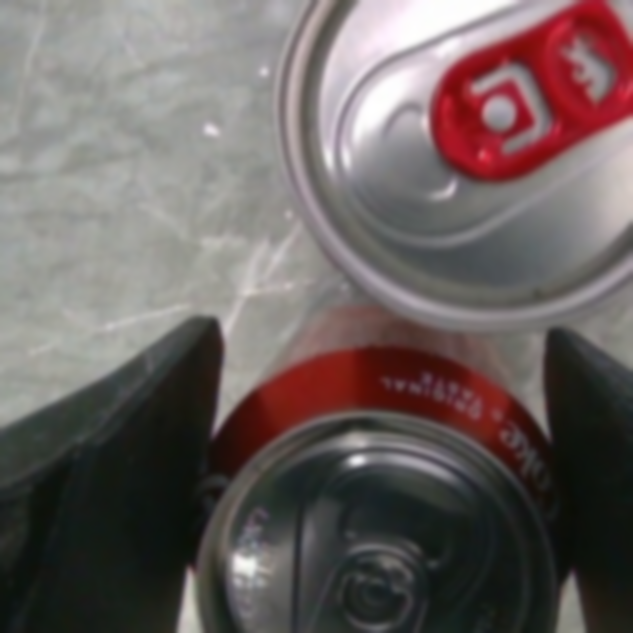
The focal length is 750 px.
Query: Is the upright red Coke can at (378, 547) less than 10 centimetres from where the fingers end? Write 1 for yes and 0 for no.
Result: 1
